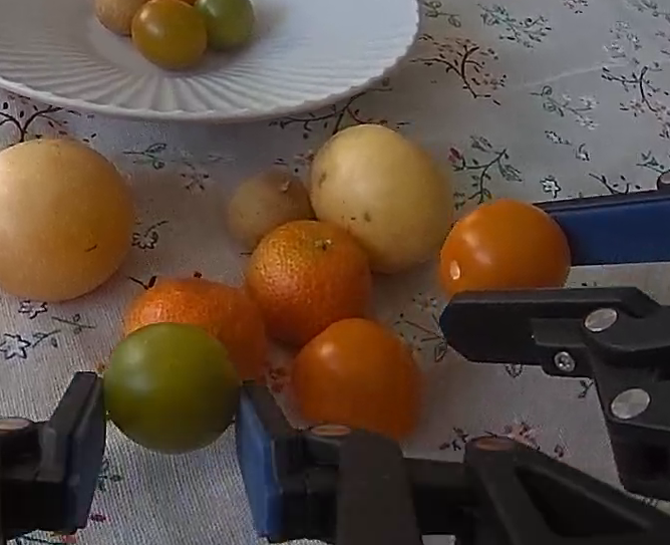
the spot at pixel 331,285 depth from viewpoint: 21.0 cm
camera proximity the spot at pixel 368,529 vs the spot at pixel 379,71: The spot at pixel 368,529
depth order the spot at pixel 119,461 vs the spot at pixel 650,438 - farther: The spot at pixel 119,461
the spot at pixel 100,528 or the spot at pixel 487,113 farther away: The spot at pixel 487,113
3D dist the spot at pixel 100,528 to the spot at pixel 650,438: 12.7 cm
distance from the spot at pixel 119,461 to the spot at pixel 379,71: 15.8 cm
